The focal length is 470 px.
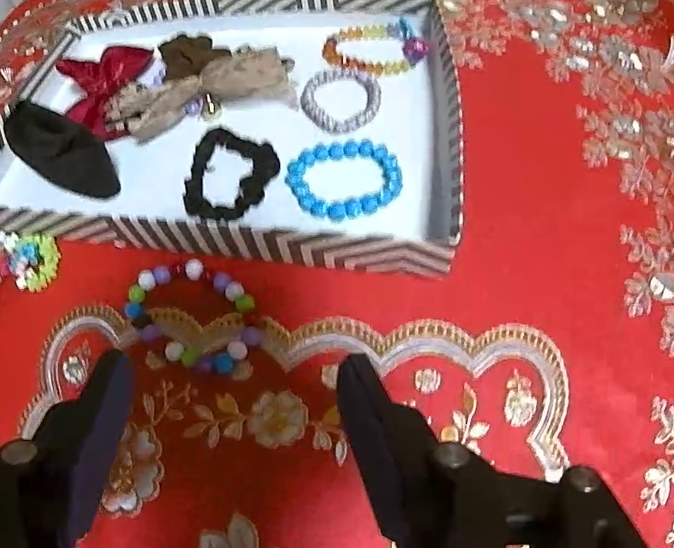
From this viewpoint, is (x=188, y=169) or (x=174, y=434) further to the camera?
(x=188, y=169)

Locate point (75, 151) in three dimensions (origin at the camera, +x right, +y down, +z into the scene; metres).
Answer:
(-0.154, -0.073, 0.241)

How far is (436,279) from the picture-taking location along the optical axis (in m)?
0.241

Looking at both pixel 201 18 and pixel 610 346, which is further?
pixel 201 18

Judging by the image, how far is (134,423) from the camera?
20.9 centimetres

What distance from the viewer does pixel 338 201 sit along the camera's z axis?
0.264 meters

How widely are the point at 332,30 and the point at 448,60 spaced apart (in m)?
0.117

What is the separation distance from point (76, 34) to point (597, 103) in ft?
1.502

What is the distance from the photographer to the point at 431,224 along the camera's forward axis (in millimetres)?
254

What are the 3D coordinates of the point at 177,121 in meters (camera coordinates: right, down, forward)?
(-0.111, -0.108, 0.306)

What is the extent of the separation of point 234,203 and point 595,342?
0.216m

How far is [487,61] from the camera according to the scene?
327 millimetres

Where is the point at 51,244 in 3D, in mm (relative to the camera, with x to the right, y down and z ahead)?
(-178, -17, 256)

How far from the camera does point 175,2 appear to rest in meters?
0.335

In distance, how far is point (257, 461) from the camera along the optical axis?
0.200m

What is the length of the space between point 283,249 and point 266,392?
0.071m

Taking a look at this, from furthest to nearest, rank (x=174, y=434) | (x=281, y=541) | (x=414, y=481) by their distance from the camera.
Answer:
(x=174, y=434), (x=281, y=541), (x=414, y=481)

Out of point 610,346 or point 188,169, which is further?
point 188,169

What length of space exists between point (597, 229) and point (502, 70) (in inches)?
5.79

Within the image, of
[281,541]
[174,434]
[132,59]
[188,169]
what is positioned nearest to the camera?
[281,541]

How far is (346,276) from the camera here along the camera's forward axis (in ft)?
0.802

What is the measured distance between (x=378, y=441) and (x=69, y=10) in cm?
58.7

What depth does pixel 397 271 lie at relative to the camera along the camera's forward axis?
0.239 m
